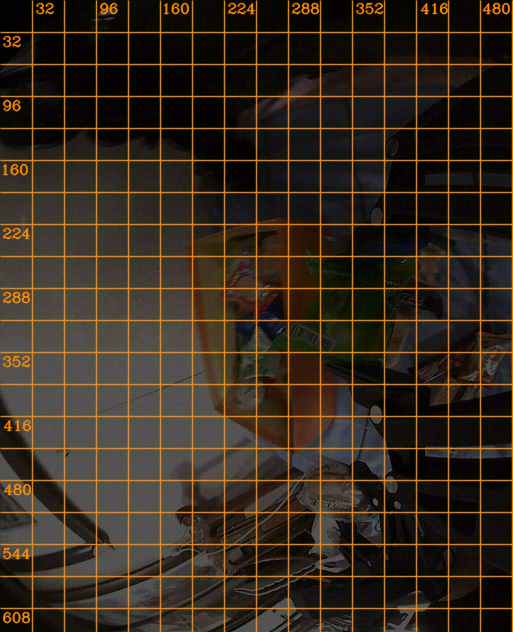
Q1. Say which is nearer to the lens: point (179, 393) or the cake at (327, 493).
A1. The cake at (327, 493)

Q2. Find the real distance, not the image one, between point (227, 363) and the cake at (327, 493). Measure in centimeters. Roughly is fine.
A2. 34 cm

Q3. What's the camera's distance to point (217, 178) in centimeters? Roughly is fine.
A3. 35 cm

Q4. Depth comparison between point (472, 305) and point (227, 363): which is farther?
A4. Point (227, 363)

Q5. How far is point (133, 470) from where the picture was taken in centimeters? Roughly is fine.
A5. 40 cm

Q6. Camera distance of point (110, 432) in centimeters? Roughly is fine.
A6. 36 cm

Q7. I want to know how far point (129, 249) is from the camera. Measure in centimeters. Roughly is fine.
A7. 36 cm

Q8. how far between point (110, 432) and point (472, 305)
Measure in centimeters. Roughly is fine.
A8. 62 cm

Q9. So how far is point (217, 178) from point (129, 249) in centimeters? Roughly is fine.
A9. 19 cm

